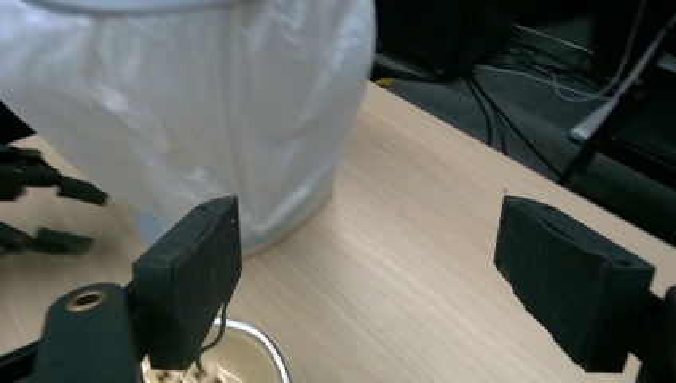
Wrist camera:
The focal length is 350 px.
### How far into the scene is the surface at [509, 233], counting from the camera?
8.9 centimeters

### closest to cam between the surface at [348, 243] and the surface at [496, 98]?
the surface at [348, 243]

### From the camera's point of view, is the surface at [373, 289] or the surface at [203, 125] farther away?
the surface at [373, 289]

